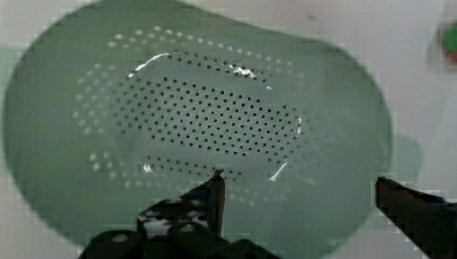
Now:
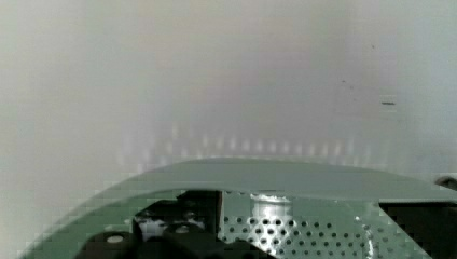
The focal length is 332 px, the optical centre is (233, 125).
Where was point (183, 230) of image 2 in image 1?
on the gripper
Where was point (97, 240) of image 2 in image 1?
on the gripper
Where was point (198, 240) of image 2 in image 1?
on the gripper
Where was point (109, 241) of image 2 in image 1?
on the gripper
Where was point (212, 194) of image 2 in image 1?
on the gripper
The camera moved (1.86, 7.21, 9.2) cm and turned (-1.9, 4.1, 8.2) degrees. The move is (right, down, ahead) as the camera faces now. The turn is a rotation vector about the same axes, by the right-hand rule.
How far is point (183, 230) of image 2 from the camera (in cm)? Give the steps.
Match in image 1: it moves with the camera, so can't triangulate
Depth by eye ~ 10.0 cm
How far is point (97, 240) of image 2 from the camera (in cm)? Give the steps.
Match in image 1: it moves with the camera, so can't triangulate
Depth by eye ~ 9.7 cm
